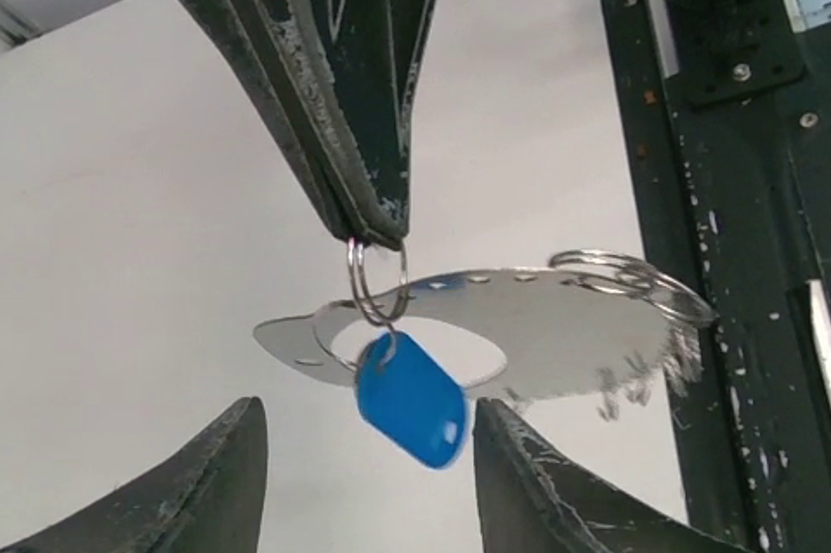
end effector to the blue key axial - 8 millimeters
